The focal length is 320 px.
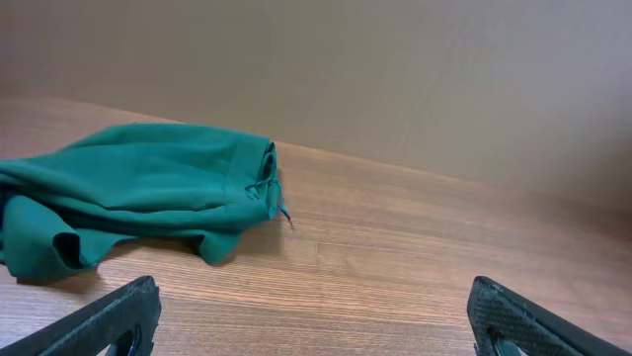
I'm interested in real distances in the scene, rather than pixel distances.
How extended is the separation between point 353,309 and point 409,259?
0.127 m

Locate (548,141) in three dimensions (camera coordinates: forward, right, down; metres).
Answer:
(0.672, 0.492, -0.078)

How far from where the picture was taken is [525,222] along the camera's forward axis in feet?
1.944

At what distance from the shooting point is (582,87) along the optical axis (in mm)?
614

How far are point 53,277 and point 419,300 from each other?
34.8 centimetres

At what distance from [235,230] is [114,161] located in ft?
0.516

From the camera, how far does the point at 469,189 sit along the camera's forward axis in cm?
66.1

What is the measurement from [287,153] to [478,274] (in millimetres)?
355

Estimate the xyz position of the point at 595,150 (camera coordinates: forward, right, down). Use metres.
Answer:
(0.693, 0.612, -0.061)

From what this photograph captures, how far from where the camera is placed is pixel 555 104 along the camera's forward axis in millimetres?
628

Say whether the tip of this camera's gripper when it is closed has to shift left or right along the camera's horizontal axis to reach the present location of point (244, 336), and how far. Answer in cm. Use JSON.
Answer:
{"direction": "left", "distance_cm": 5.8}

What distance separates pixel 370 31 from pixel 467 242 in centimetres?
37.3

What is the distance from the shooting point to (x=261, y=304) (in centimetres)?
29.6

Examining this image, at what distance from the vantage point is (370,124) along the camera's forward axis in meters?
0.622

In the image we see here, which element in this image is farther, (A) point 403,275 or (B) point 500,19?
(B) point 500,19

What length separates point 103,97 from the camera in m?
0.558

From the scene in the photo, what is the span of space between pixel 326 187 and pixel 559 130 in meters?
0.523

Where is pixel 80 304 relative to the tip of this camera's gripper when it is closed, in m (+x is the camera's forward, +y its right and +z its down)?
(0.156, -0.186, 0.066)

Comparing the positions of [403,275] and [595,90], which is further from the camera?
[595,90]

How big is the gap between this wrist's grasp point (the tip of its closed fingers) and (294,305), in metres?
0.228

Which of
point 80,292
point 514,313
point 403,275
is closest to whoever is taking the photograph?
point 514,313

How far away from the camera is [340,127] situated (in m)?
0.621

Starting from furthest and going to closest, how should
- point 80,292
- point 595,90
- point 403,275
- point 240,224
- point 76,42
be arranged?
point 595,90 → point 76,42 → point 403,275 → point 240,224 → point 80,292

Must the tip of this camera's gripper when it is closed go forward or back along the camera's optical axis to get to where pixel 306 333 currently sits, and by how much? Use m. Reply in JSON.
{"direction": "forward", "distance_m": 0.187}

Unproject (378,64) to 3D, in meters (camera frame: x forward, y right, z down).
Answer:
(0.564, 0.110, -0.200)

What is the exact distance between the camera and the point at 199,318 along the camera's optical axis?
0.267m

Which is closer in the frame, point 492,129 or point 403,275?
point 403,275
